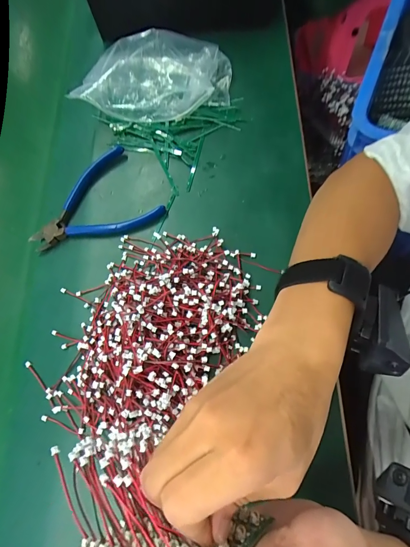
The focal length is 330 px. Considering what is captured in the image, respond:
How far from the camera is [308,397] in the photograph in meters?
0.182

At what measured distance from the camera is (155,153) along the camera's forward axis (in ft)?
1.271

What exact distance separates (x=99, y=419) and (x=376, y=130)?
18.19 inches

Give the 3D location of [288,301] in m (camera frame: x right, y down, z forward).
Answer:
(0.059, 0.020, 0.231)

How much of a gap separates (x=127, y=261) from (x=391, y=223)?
10.13 inches

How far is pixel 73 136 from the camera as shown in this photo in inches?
16.56

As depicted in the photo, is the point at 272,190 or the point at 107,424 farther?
the point at 272,190

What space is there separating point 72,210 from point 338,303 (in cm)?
29.2

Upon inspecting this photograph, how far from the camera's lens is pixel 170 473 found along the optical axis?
0.162 meters

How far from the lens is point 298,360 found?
0.194 m

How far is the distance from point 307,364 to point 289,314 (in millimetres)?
37

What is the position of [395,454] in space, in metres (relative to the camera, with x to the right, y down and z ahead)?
(0.209, 0.198, 0.358)

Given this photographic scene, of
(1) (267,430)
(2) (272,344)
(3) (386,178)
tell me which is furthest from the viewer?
(3) (386,178)

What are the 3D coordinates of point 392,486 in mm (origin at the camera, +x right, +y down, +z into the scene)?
(135, 154, 237)

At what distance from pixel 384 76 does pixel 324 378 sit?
650mm

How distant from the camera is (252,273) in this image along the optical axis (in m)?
0.325

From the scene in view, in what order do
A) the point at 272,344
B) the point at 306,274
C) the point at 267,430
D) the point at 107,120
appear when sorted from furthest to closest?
the point at 107,120, the point at 306,274, the point at 272,344, the point at 267,430

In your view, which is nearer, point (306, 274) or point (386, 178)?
point (306, 274)

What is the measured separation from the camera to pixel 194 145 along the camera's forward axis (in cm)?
38.5

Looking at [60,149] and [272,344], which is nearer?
[272,344]

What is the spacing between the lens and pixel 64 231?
0.355 m

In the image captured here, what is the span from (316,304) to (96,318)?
0.210 metres

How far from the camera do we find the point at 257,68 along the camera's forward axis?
16.74 inches
